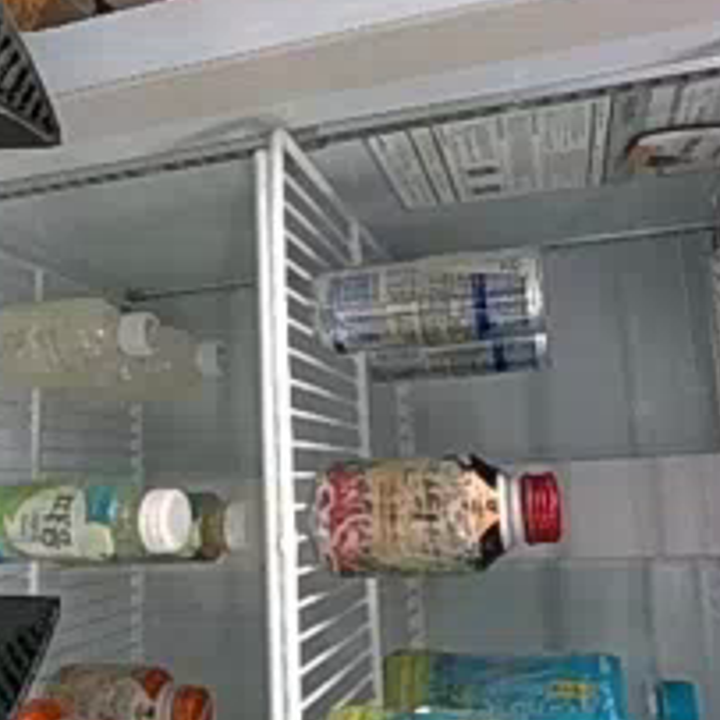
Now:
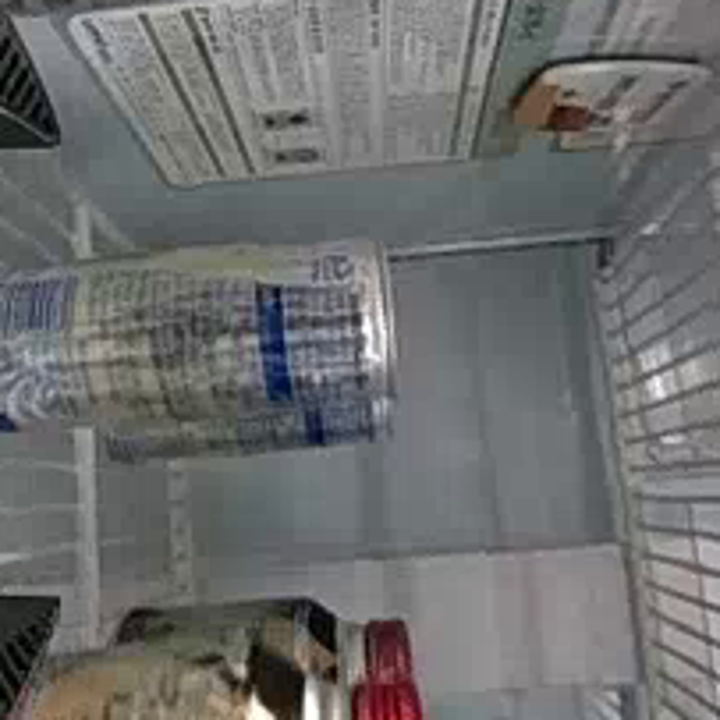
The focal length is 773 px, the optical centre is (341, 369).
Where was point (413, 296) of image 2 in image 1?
[570, 271]
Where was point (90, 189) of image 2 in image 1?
[359, 214]
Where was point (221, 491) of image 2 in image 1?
[431, 414]
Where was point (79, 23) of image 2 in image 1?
[375, 138]
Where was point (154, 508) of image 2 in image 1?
[387, 423]
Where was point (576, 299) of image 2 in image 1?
[696, 270]
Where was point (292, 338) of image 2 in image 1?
[490, 301]
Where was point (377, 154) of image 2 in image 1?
[539, 185]
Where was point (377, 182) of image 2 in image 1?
[540, 200]
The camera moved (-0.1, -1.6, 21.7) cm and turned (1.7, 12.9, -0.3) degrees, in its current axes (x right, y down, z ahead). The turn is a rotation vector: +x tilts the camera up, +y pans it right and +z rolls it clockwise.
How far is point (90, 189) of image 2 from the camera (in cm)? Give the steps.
Same point in image 1: (359, 214)
Lens distortion: small
With the camera's turn undone = (359, 214) rotated by (-1.7, -12.9, 0.3) degrees = (184, 235)
Parallax in x = 184 - 90 = 94 px
Pixels from centre = 184 - 341 = -157 px
Depth = (focal length * move right - pixels from centre * move ahead) / parallax = (773 * (-0.1) - (-157) * 21.7) / 94 = (-77.3 - (-3406.9)) / 94 = 3329.6 / 94 = 35.4 cm
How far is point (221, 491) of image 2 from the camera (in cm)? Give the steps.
Same point in image 1: (431, 414)
Lens distortion: small
With the camera's turn undone = (431, 414) rotated by (-1.7, -12.9, 0.3) degrees = (256, 437)
Parallax in y = 437 - 491 = -54 px
Pixels from centre = 437 - 369 = 68 px
Depth = (focal length * move down - pixels from centre * move ahead) / parallax = (773 * (-1.6) - 68 * 21.7) / (-54) = (-1236.8 - 1475.6) / (-54) = -2712.4 / (-54) = 50.2 cm
